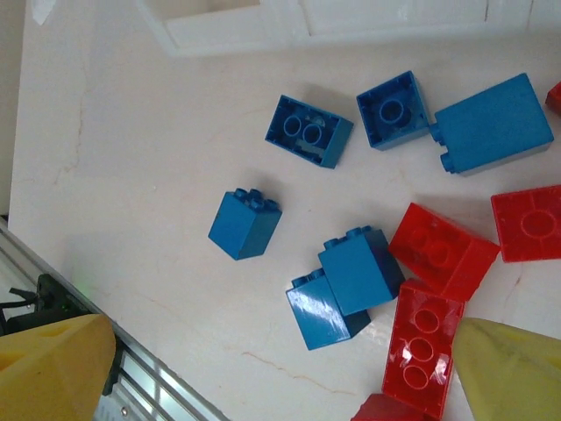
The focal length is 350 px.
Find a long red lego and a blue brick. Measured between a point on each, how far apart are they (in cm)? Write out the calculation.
Long red lego: pixel (417, 374), depth ≈ 18.3 cm
Blue brick: pixel (307, 131), depth ≈ 21.6 cm
Difference in the image plane ≈ 14.9 cm
Depth difference = 21.6 − 18.3 = 3.3 cm
Distance = √(difference in the image plane² + depth difference²) = √(14.9² + 3.3²) = 15.3 cm
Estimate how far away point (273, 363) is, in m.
0.262
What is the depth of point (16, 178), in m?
0.541
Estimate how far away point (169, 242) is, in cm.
32.8
